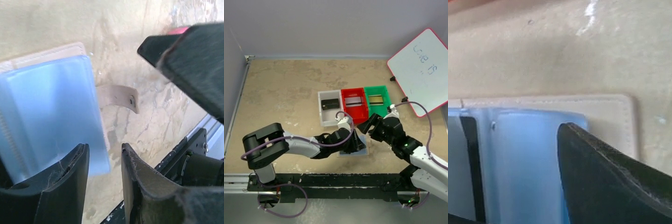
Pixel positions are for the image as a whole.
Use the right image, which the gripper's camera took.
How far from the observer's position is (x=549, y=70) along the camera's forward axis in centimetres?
22.5

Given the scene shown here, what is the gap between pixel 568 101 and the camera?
0.221 metres

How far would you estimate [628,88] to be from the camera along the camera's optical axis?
0.677 ft

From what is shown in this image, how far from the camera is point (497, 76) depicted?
0.241 m

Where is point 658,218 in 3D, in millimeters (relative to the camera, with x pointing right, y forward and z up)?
(16, 82, -18)

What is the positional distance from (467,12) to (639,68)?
4.11 inches

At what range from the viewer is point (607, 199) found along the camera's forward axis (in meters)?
0.106

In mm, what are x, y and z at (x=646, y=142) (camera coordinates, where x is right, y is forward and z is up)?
(37, 207, -13)

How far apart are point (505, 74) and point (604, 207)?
0.142 metres

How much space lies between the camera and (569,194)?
140 millimetres

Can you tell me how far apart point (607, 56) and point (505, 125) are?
0.226 ft

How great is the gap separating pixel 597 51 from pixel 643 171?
11.2 centimetres

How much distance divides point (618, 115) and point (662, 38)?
40 millimetres

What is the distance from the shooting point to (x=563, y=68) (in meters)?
0.221

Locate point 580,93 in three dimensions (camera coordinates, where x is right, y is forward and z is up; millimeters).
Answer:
(9, 218, 9)

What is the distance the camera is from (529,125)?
231 millimetres

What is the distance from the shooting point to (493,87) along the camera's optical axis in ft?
0.797
